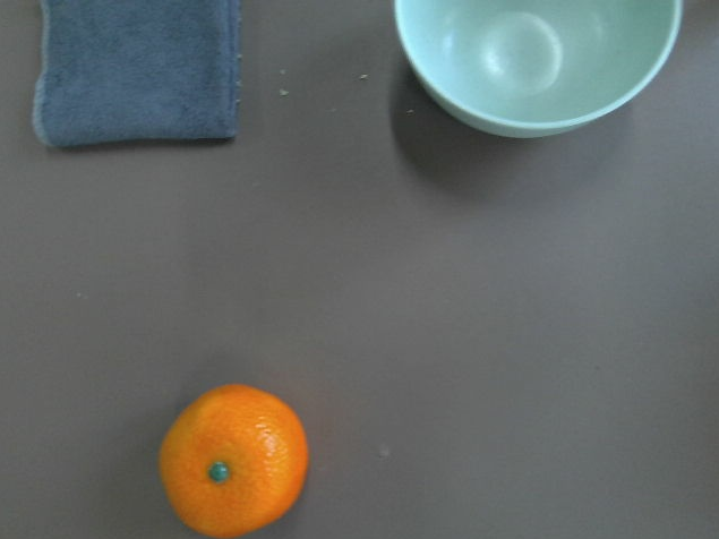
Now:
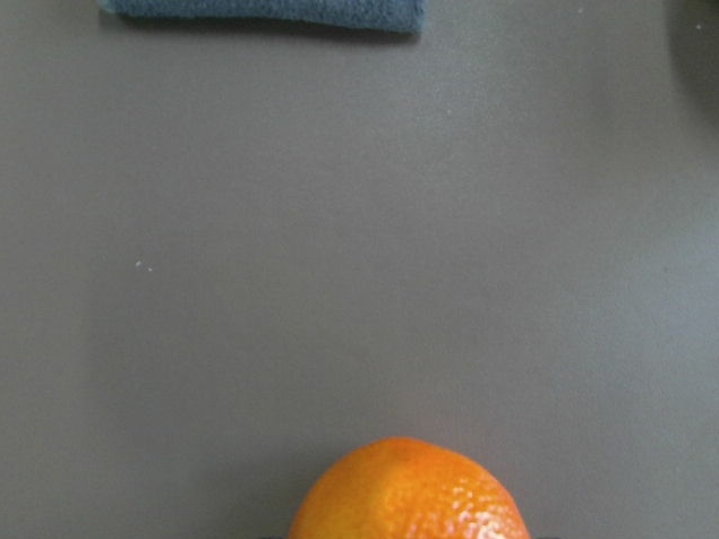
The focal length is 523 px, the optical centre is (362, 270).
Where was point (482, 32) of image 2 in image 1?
[273, 131]
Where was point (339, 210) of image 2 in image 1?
[191, 253]
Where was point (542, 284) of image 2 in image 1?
[315, 288]
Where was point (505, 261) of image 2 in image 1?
[291, 275]
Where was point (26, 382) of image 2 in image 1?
[20, 371]
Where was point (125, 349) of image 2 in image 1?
[73, 348]
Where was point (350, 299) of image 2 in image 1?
[200, 307]
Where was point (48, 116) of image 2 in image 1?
[21, 213]
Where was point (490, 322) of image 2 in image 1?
[283, 314]
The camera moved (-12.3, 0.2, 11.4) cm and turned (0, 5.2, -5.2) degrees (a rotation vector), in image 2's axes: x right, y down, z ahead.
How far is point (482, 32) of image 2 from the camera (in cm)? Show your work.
In image 1: (273, 131)
Lens distortion: small
Corrected for the turn = (273, 131) rotated by (0, -5.2, 5.2) degrees = (237, 119)
Shift in x = 237 - 482 = -245 px
Pixels from centre = 237 - 362 = -125 px
Depth = (focal length * move right - pixels from centre * move ahead) / shift = (523 * (-12.3) - (-125) * 11.4) / (-245) = (-6432.9 - (-1425)) / (-245) = -5007.9 / (-245) = 20.4 cm
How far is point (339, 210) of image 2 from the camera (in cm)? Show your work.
In image 1: (191, 253)
Lens distortion: small
Corrected for the turn = (191, 253) rotated by (0, -5.2, 5.2) degrees = (139, 234)
Shift in x = 139 - 339 = -200 px
Pixels from centre = 139 - 362 = -223 px
Depth = (focal length * move right - pixels from centre * move ahead) / shift = (523 * (-12.3) - (-223) * 11.4) / (-200) = (-6432.9 - (-2542.2)) / (-200) = -3890.7 / (-200) = 19.5 cm
